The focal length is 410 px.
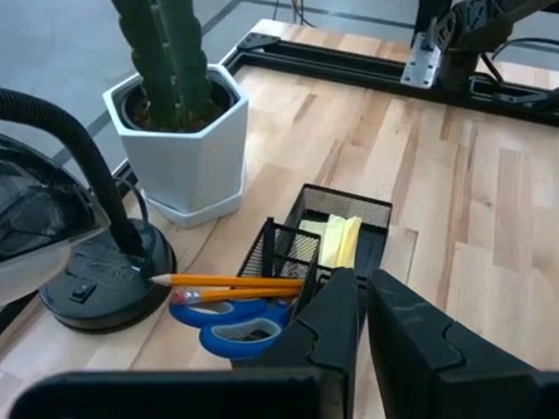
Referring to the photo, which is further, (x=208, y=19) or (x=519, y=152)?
(x=208, y=19)

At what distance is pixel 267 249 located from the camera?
362 millimetres

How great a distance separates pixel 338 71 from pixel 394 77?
0.312ft

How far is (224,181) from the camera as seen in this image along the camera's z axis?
465 millimetres

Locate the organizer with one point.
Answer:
[322,237]

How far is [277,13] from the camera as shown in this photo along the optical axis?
267.3cm

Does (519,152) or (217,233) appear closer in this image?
(217,233)

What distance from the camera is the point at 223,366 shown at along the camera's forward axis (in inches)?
15.00

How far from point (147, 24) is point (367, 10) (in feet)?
8.760

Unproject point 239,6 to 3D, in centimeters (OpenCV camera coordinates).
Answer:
(-25.5, -134.5, 275.8)

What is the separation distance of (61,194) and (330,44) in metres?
0.639

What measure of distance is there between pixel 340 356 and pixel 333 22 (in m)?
2.784

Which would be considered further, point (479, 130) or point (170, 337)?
point (479, 130)

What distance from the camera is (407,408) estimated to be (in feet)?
0.221

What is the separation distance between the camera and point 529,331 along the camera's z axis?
378 millimetres

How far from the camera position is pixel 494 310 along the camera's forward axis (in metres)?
0.396

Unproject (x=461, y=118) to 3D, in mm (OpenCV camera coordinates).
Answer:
(284, -142, 608)

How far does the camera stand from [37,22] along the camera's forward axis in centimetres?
267.1
